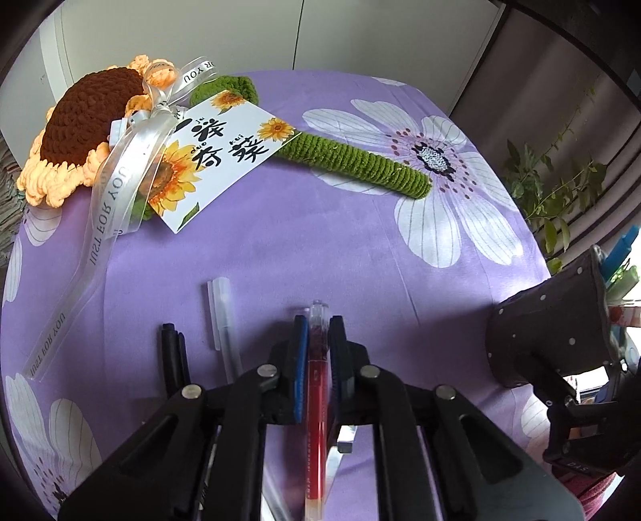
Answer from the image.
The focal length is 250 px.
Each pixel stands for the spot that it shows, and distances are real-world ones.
The distance from the point at x=215, y=231 to the point at x=287, y=170 is 0.073 m.
A straight line from the point at x=145, y=382 to the point at x=391, y=244 would be 0.177 m long.
The depth of the point at x=391, y=244 is 0.163 m.
The z-distance from the camera to the point at x=145, y=382 is 0.097 m.
The z-distance from the camera to the point at x=215, y=231 is 0.145 m.
The estimated distance from the point at x=128, y=281 to the point at x=510, y=199 is 0.377 m.
Between the point at x=436, y=197 and the point at x=128, y=281, the nearer to the camera turns out to be the point at x=128, y=281.
